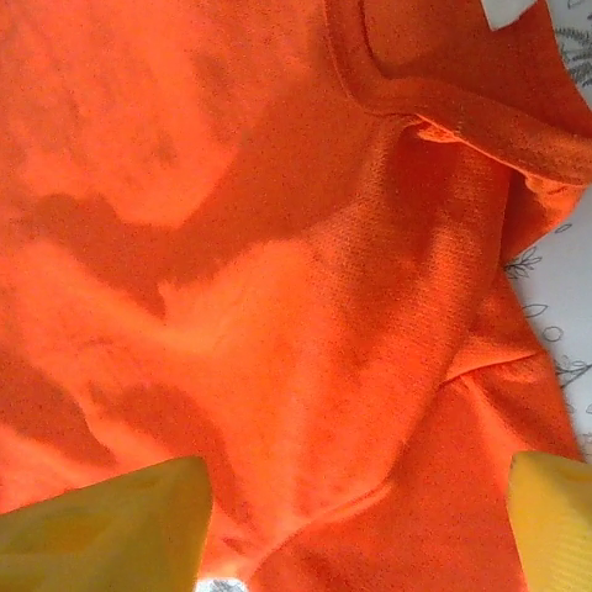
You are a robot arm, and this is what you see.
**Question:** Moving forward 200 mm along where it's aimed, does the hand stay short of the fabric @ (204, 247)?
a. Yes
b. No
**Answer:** b. No

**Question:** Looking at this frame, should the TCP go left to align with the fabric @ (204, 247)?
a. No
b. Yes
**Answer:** b. Yes

